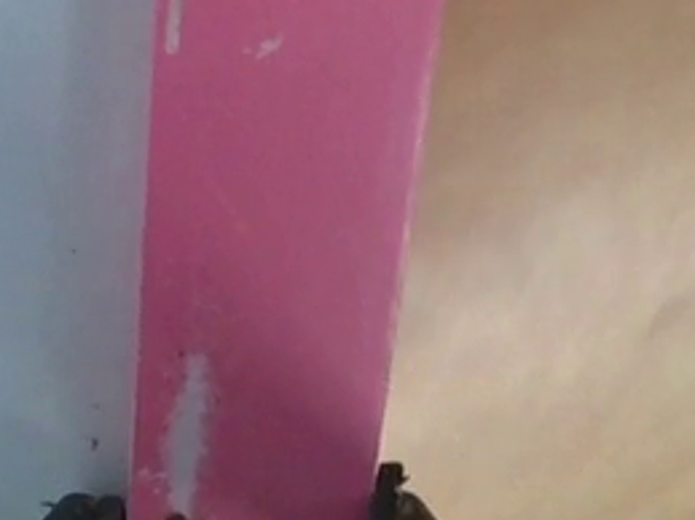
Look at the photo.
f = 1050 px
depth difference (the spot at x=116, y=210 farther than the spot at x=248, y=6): 0.022 m
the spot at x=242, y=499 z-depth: 0.089 m
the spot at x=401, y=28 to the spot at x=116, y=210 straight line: 0.035 m
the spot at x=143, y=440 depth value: 0.086 m
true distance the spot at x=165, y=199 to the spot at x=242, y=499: 0.027 m
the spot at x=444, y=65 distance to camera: 0.097 m
